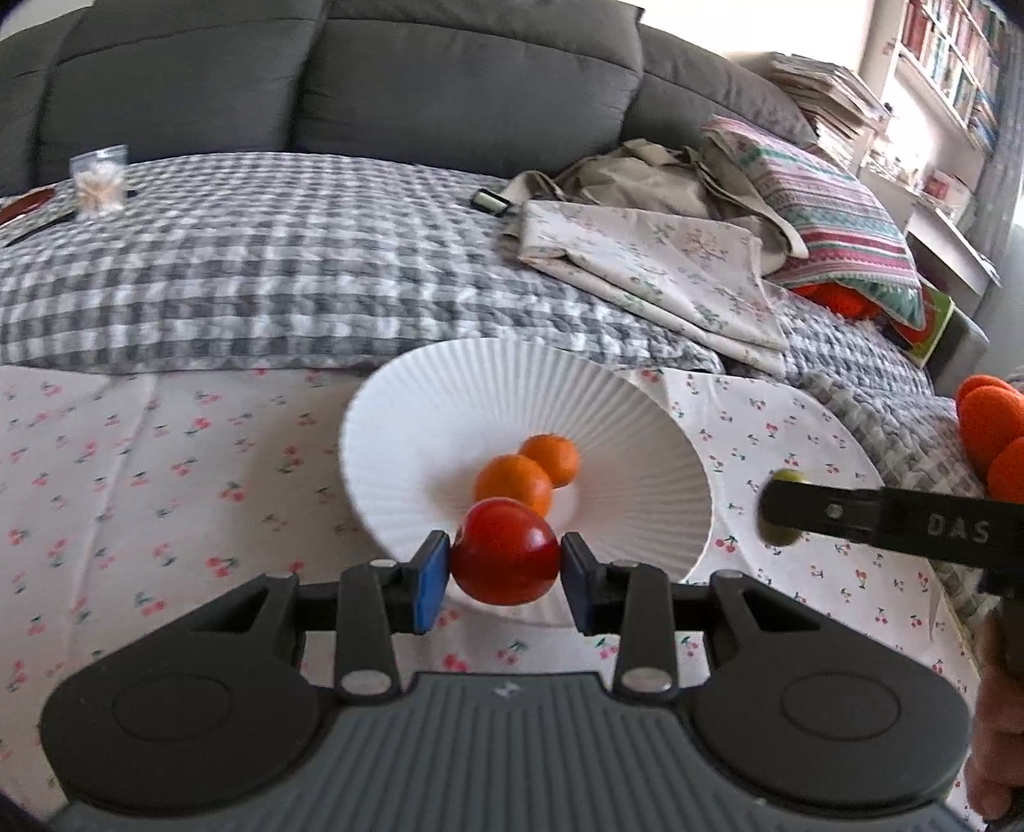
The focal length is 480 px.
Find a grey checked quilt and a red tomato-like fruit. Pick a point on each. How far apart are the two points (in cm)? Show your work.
Grey checked quilt: at (288, 274), depth ~ 31.7 cm
Red tomato-like fruit: at (505, 552), depth ~ 13.5 cm
Difference across the image ~ 22.1 cm
Depth difference = 31.7 - 13.5 = 18.2 cm
Distance = sqrt(difference across the image**2 + depth difference**2) = sqrt(22.1**2 + 18.2**2) = 28.6 cm
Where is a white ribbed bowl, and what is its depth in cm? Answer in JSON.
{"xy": [640, 436], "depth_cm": 30.7}
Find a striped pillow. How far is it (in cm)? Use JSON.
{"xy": [832, 212], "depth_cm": 51.6}
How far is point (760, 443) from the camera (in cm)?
36.8
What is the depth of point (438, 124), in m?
0.649
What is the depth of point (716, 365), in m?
0.418
